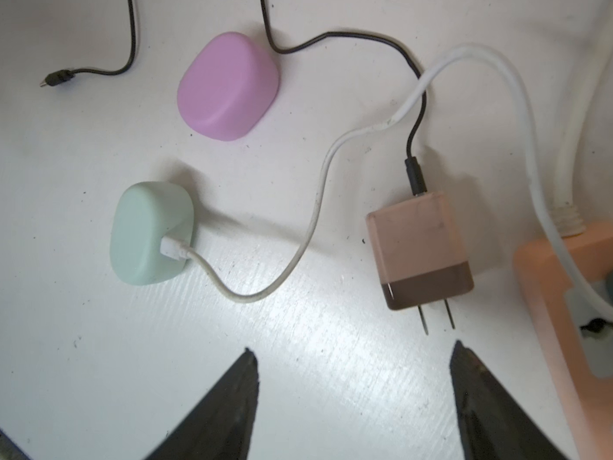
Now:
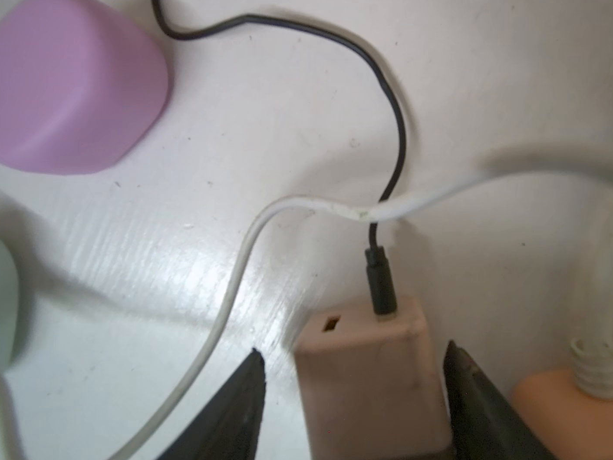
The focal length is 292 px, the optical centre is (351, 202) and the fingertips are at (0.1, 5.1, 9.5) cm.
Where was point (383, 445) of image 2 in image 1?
[423, 262]
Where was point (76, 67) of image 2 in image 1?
[237, 73]
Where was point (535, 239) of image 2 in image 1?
[518, 148]
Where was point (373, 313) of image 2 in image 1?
[412, 195]
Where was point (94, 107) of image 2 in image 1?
[246, 93]
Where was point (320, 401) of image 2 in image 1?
[383, 242]
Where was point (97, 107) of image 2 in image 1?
[248, 93]
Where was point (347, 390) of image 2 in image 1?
[399, 234]
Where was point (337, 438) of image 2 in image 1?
[395, 263]
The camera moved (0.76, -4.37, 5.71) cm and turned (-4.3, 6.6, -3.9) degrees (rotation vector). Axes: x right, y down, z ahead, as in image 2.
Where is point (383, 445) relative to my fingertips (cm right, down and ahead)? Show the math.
Match in image 1: (423, 262)
Lens distortion: small
Without the rotation = (423, 262) rotated by (4.3, -6.6, 3.9) degrees = (384, 242)
Disparity in y = 242 - 445 = -203 px
Pixels from centre = 242 - 202 = 40 px
Depth = (focal length * move down - pixels from centre * move ahead) / disparity = (292 * (-4.37) - 40 * 5.71) / (-203) = (-1276.04 - 228.4) / (-203) = -1504.44 / (-203) = 7.4 cm
Right of the camera: about 0.8 cm
Down from the camera: about 5.8 cm
From the fingertips = (right, down, depth) - fingertips = (0.8, 5.8, 7.4) - (0.1, 5.1, 9.5) = (0.7, 0.7, -2.1) cm
Would the fingertips close on that exact spot? yes
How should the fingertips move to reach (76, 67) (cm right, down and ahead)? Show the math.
Match in image 1: (237, 73)
Lens distortion: small
Without the rotation = (237, 73) rotated by (4.3, -6.6, 3.9) degrees = (202, 28)
Disparity in x = 202 - 76 = 126 px
Pixels from centre = 202 - 351 = -149 px
Depth = (focal length * move right - pixels from centre * move ahead) / disparity = (292 * 0.76 - (-149) * 5.71) / 126 = (221.92 - (-850.79)) / 126 = 1072.71 / 126 = 8.5 cm
Right of the camera: about -8.1 cm
Down from the camera: about -3.7 cm
From the fingertips = (right, down, depth) - fingertips = (-8.1, -3.7, 8.5) - (0.1, 5.1, 9.5) = (-8.2, -8.8, -1.0) cm
Would the fingertips close on that exact spot? no
